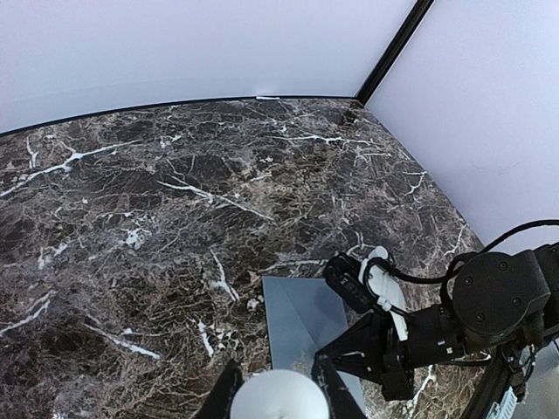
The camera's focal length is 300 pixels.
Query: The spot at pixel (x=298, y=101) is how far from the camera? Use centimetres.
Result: Approximately 67.2 centimetres
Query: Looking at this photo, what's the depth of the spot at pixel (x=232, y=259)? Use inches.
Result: Approximately 14.3 inches
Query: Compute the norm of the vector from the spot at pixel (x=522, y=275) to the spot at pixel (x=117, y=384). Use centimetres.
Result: Approximately 34.7 centimetres
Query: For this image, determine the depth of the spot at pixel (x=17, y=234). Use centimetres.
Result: Approximately 26.5 centimetres
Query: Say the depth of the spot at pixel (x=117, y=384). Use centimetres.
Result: Approximately 22.8 centimetres
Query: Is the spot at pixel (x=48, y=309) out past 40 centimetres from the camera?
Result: No
